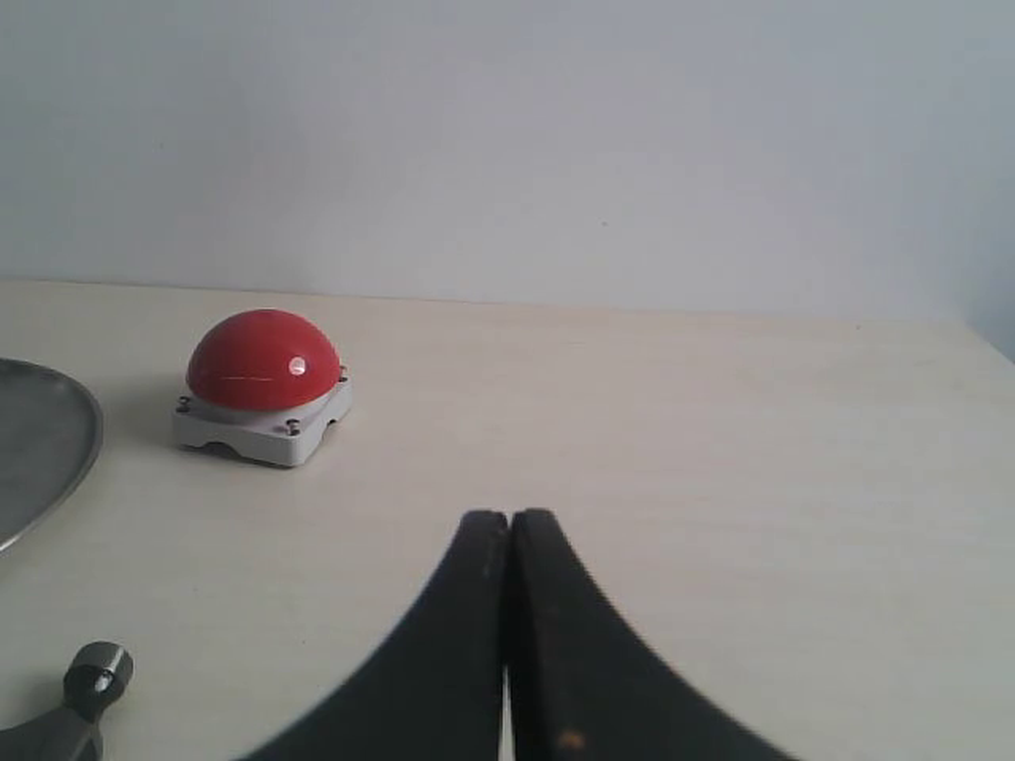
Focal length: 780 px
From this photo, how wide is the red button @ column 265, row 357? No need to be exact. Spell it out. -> nine centimetres
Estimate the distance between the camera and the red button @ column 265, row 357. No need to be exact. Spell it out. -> forty-six centimetres
